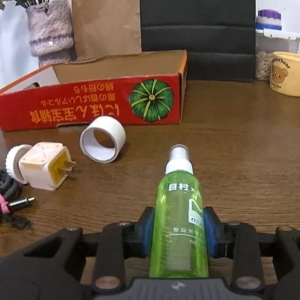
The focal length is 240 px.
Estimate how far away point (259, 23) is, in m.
0.452
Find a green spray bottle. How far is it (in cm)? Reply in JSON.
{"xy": [179, 219], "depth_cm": 12.2}
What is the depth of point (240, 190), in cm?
21.2
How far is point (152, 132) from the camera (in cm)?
30.9
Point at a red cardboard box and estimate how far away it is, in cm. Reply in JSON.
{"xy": [89, 107], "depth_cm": 31.4}
